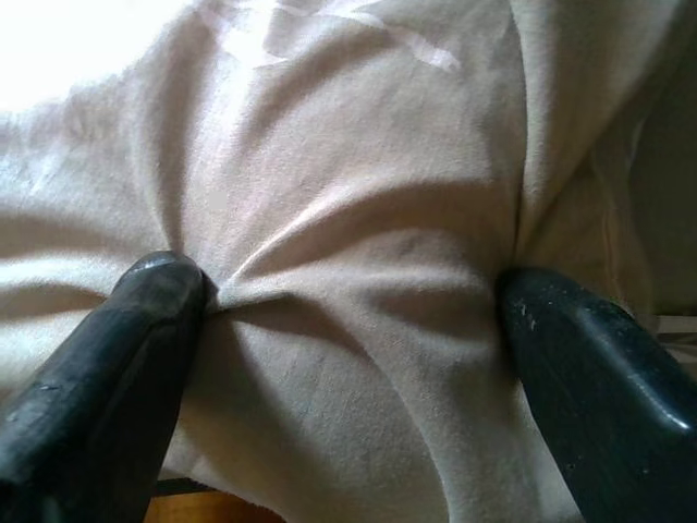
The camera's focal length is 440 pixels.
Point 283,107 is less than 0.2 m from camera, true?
yes

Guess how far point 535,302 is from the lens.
0.083 m

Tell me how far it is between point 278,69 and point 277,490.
0.089 m

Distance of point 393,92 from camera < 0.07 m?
no

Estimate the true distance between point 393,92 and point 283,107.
0.023 m

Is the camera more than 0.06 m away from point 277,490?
yes

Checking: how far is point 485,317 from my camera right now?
0.090 m

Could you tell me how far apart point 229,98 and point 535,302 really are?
0.076 m

